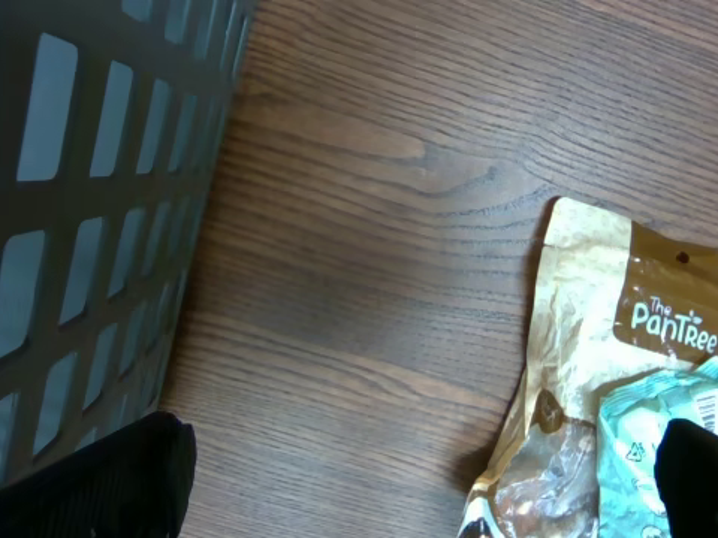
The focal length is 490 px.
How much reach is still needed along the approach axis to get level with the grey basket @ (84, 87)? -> 42 mm
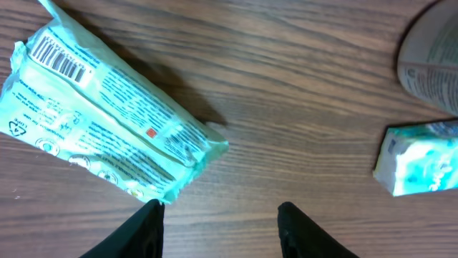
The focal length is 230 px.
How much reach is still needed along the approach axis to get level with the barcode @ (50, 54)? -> 42 mm
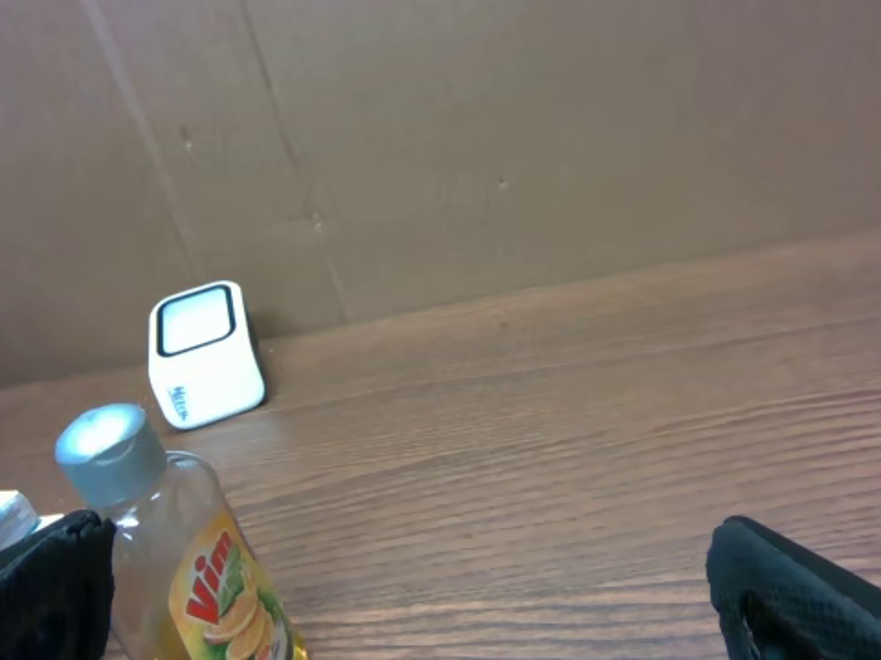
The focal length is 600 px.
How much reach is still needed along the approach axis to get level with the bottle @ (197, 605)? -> 85 mm
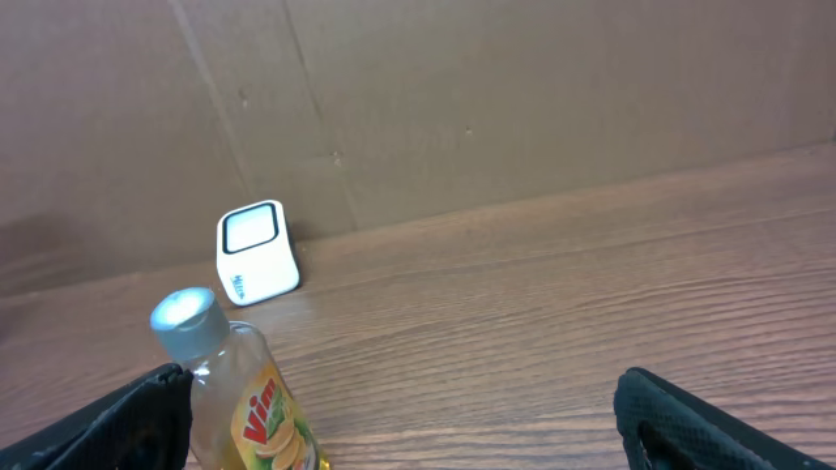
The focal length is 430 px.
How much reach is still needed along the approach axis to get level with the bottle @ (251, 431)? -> 85 mm
